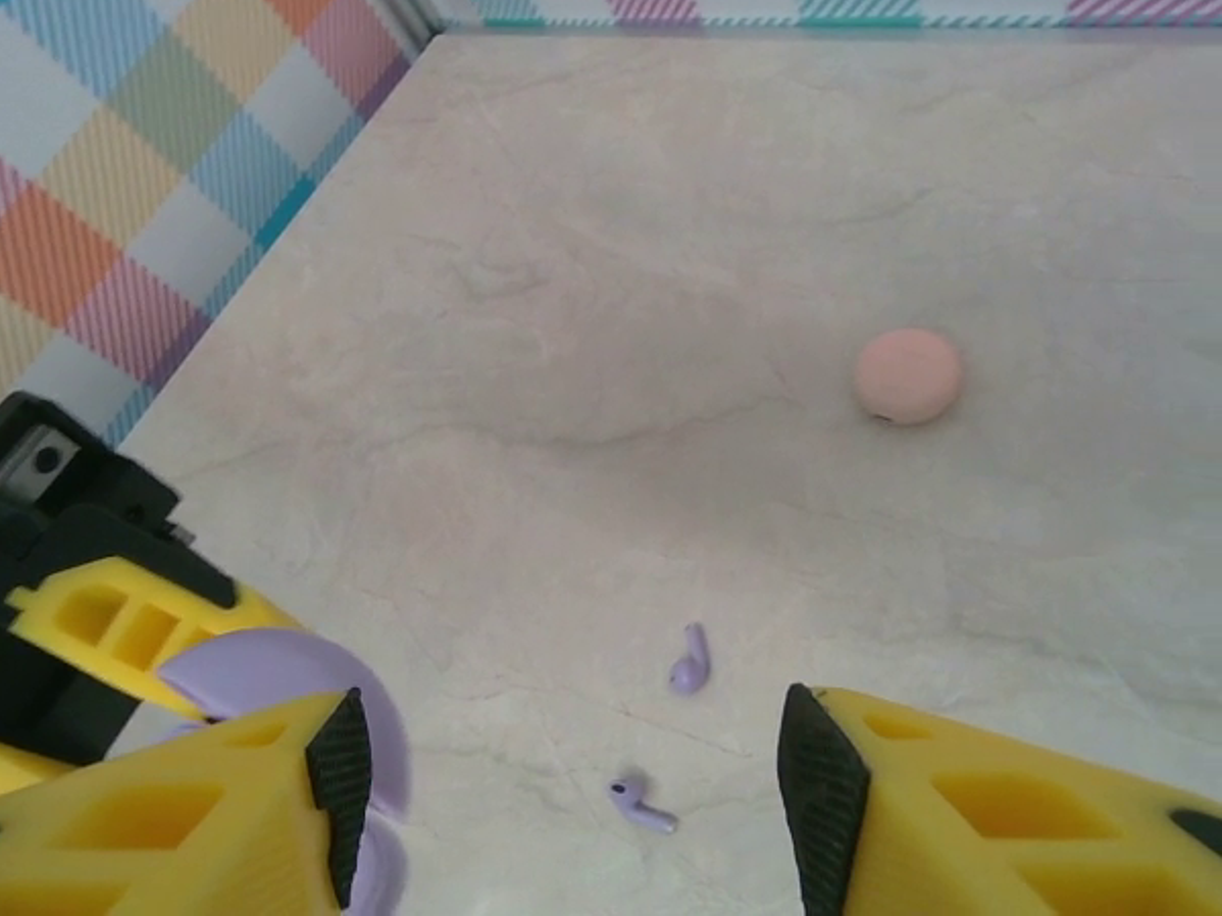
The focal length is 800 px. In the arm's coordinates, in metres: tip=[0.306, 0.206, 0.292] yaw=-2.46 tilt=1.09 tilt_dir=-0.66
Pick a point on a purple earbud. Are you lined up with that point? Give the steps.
Purple earbud: pixel (688, 676)
Going straight down, the gripper lands at: (863, 885)
Error right in the picture ≈ -0.059 m
Error up in the picture ≈ 0.086 m
Picture right, in the arm's axes = (cos(yaw), sin(yaw)) = (cos(-2.46), sin(-2.46)) = (-0.777, -0.630)
Picture up, in the arm's axes = (-sin(yaw), cos(yaw)) = (0.630, -0.777)
Move = error right × picture right + error up × picture up = -0.059 × (-0.777, -0.630) + 0.086 × (0.630, -0.777) = (0.100, -0.030) m
Target = tip + move = (0.306, 0.206) + (0.100, -0.030) = (0.406, 0.176) m
Distance to move = √(0.100² + (-0.030)²) = 0.104 m
Lined up (within 0.02 m)? 0.104 ≥ 0.02, so no
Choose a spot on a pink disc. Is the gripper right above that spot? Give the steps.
Pink disc: pixel (906, 370)
Going straight down, the gripper lands at: (863, 885)
Error right in the picture ≈ 0.066 m
Error up in the picture ≈ 0.212 m
Picture right, in the arm's axes = (cos(yaw), sin(yaw)) = (cos(-2.46), sin(-2.46)) = (-0.777, -0.630)
Picture up, in the arm's axes = (-sin(yaw), cos(yaw)) = (0.630, -0.777)
Move = error right × picture right + error up × picture up = 0.066 × (-0.777, -0.630) + 0.212 × (0.630, -0.777) = (0.082, -0.206) m
Target = tip + move = (0.306, 0.206) + (0.082, -0.206) = (0.388, 0.000) m
Distance to move = √(0.082² + (-0.206)²) = 0.222 m
Lined up (within 0.02 m)? 0.222 ≥ 0.02, so no
